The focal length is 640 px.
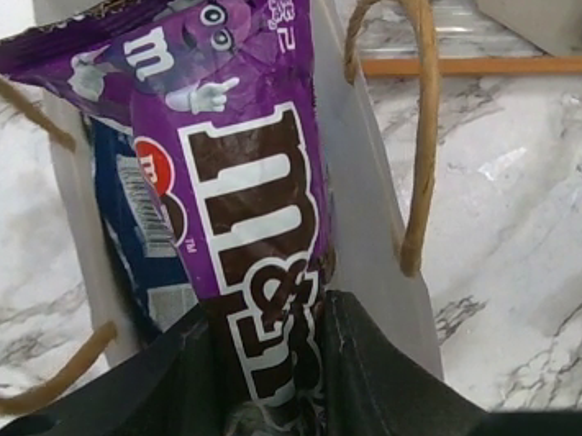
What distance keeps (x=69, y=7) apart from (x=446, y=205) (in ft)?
0.856

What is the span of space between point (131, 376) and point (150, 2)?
0.206 ft

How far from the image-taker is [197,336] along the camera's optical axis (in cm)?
11.2

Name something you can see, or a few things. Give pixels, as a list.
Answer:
- blue packet [141, 208]
- cord handles [428, 120]

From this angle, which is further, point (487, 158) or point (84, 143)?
point (487, 158)

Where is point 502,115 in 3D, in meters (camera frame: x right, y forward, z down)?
(0.131, 0.394, -0.063)

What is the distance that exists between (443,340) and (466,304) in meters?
0.026

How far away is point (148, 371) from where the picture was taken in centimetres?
9.5

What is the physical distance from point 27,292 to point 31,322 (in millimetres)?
18

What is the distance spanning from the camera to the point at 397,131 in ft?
1.289

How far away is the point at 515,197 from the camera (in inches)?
15.28

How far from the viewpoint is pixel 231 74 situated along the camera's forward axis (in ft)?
0.372

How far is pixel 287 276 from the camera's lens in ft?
0.408

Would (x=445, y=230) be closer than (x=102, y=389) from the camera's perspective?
No

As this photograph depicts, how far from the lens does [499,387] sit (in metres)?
0.374

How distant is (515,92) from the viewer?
1.299ft

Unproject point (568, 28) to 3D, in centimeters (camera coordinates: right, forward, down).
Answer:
(17.1, 39.1, -11.7)
